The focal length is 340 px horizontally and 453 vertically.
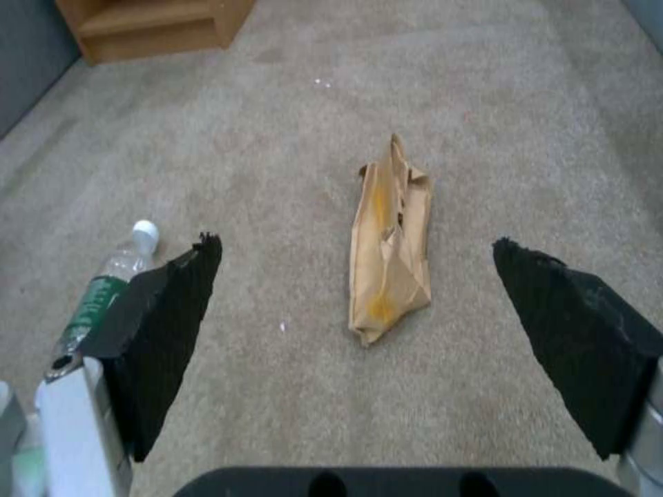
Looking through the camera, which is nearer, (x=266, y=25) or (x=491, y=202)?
(x=491, y=202)

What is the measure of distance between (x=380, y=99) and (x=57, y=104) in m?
0.764

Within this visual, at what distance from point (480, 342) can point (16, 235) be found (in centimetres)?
68.5

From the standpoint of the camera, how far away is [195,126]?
24.64 inches

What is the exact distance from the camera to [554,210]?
387 millimetres

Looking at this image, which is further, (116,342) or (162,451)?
(162,451)

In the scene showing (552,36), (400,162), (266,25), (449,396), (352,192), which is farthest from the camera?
(266,25)

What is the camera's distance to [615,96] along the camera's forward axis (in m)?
0.478

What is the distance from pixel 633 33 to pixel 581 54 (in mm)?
95

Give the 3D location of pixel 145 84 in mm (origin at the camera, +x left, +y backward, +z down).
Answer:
(428, -764, -286)

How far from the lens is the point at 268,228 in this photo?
44.7 cm

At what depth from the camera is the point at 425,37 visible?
26.26 inches

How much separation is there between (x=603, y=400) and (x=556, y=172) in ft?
1.358

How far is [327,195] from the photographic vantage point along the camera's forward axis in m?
0.464

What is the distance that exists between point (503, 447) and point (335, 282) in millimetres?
199

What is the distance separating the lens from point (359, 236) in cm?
36.6

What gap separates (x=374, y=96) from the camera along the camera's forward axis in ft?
1.901

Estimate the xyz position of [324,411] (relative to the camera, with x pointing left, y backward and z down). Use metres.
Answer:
(0.007, -0.307, 0.111)

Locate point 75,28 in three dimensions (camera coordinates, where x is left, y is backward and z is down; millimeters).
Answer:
(642, -833, -417)

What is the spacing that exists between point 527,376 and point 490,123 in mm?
305

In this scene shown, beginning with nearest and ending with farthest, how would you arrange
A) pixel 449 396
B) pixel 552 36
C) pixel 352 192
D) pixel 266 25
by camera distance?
pixel 449 396 → pixel 352 192 → pixel 552 36 → pixel 266 25

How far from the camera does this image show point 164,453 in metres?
0.309
